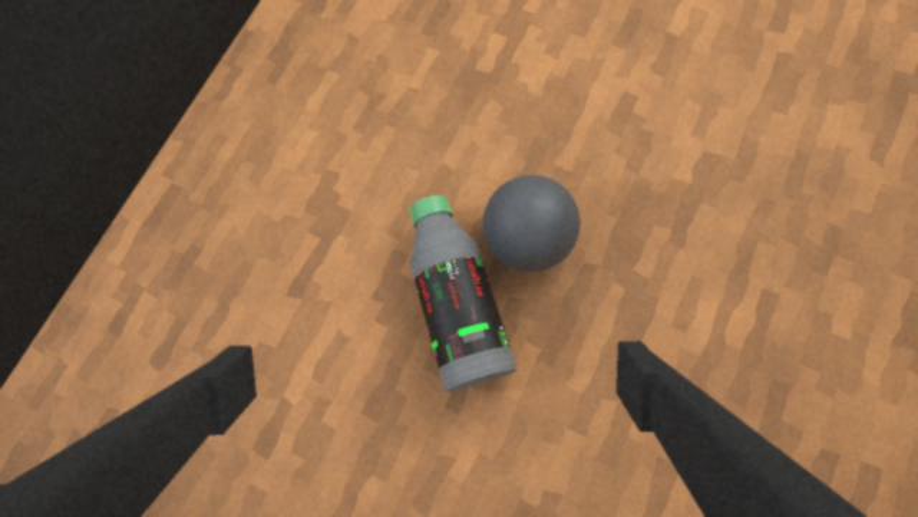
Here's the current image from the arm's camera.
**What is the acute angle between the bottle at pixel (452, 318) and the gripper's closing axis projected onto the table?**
74 degrees

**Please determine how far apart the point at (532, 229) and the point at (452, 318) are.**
8 cm

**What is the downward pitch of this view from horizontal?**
72 degrees

